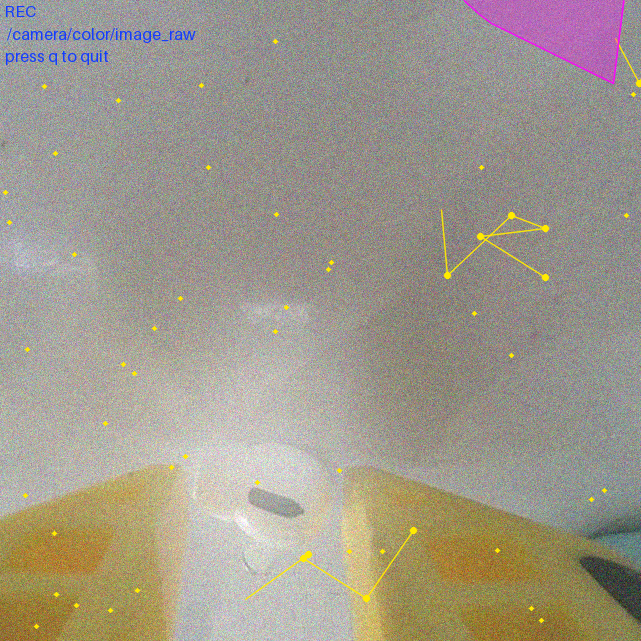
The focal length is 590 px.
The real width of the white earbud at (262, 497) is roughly 17 millimetres.
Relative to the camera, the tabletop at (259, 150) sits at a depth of 72 millimetres.
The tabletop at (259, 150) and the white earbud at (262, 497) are 53 millimetres apart.
